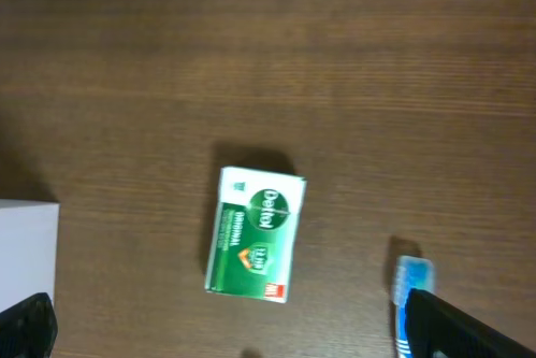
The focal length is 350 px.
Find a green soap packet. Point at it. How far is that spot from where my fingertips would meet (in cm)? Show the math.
Where the fingertips would meet: pixel (220, 312), depth ≈ 9.5 cm
Green soap packet: pixel (261, 195), depth ≈ 23.6 cm
Ahead = object depth − fingertip depth = 23.6 − 9.5 = 14.1 cm
Right of the fingertips ≈ 2.7 cm
Down from the fingertips ≈ -2.8 cm
Straight-line distance = √(ahead² + right² + down²) = √(14.1² + 2.7² + (-2.8)²) = 14.6 cm
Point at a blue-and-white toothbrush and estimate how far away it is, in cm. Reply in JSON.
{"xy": [414, 276], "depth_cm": 24.4}
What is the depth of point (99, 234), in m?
0.27
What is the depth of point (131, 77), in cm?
27.3
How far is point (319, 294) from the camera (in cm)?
26.0
